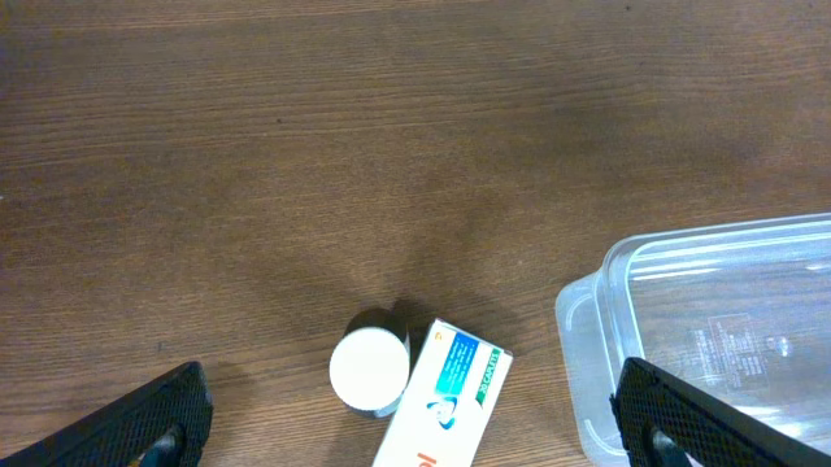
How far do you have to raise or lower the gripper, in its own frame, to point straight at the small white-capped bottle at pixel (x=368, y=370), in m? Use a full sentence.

The up/down offset of the small white-capped bottle at pixel (x=368, y=370) from the tool axis, in the tool frame, is 0.042 meters down.

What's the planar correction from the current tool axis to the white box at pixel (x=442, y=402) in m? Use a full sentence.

Aiming the tool tip at the white box at pixel (x=442, y=402) without moving forward requires 0.014 meters to the right and 0.112 meters down.

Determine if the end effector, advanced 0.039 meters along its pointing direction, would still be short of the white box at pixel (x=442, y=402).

Yes.

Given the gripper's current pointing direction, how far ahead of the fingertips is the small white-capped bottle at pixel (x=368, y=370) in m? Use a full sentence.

The axial distance from the jaws to the small white-capped bottle at pixel (x=368, y=370) is 0.047 meters.

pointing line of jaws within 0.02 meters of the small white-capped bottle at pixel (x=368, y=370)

No.

